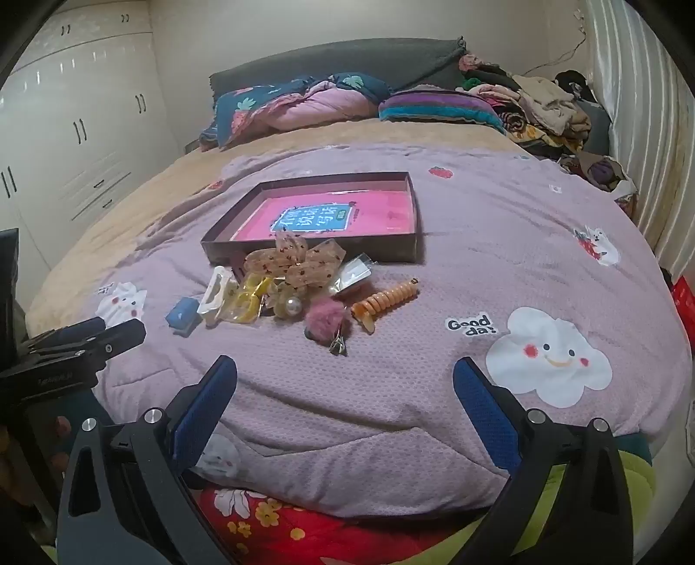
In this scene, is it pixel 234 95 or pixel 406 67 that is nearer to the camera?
pixel 234 95

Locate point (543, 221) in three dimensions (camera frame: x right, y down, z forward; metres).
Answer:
(0.331, -0.107, 0.347)

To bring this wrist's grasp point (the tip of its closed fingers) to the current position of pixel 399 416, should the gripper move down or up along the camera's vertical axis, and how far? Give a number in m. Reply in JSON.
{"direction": "down", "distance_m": 0.064}

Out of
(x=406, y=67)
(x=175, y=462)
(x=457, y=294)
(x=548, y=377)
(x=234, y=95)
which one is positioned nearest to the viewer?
(x=175, y=462)

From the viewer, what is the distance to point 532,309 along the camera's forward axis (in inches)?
9.11

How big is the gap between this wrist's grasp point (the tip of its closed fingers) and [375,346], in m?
0.111

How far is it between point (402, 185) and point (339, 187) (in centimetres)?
12.1

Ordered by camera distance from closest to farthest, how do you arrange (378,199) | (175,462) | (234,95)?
(175,462)
(378,199)
(234,95)

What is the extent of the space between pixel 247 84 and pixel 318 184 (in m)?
2.051

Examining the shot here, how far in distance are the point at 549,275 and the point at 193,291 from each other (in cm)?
47.2

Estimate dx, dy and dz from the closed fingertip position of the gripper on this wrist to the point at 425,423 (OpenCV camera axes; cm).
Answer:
(6.2, 7.2, 5.4)

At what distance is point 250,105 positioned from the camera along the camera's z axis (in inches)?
43.79

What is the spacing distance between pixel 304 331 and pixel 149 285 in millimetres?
310

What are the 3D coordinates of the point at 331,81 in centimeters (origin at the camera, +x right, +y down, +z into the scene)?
(-7.7, -115.8, 118.5)

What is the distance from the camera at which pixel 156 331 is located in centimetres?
28.2

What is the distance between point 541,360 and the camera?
0.629 ft

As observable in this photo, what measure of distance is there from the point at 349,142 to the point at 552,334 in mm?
858

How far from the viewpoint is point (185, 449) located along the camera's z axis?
0.061 m

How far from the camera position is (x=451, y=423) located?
17.7cm

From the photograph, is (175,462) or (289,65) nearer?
(175,462)

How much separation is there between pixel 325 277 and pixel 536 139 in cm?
178.2

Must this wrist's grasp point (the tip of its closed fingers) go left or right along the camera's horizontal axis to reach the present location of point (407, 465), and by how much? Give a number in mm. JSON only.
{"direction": "right", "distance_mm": 50}

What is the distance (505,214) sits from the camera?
0.371 meters

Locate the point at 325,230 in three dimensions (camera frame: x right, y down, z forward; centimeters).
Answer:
(-2.9, -8.1, 38.9)

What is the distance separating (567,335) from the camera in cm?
20.1

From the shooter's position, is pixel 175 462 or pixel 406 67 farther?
pixel 406 67

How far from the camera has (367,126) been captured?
1.044 meters
